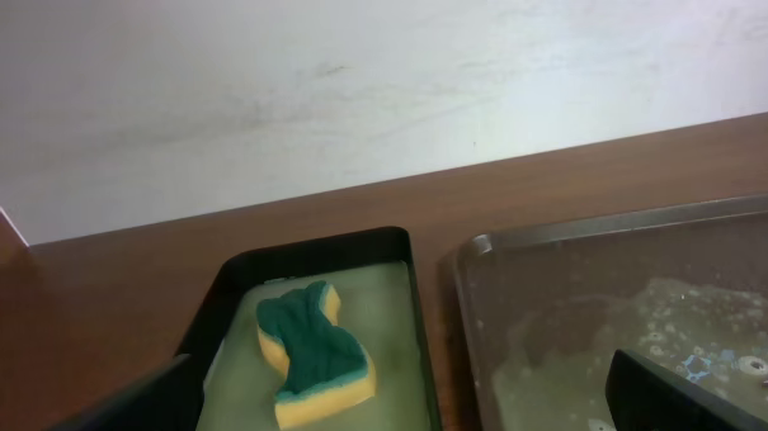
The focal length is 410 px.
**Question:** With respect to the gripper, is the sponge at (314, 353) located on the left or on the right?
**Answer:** left

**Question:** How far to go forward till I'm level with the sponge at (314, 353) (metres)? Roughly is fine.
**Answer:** 0.15 metres

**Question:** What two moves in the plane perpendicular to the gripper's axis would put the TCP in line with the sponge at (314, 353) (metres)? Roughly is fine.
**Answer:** 0.07 metres to the left and 0.14 metres down

